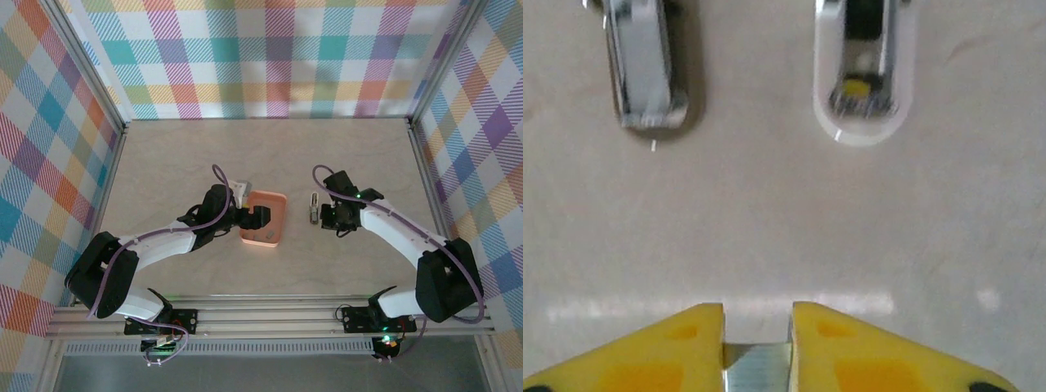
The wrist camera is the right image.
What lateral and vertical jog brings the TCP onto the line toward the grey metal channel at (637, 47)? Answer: About 32 millimeters to the left and 33 millimeters up.
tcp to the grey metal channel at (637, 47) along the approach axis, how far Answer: Something like 70 millimeters.
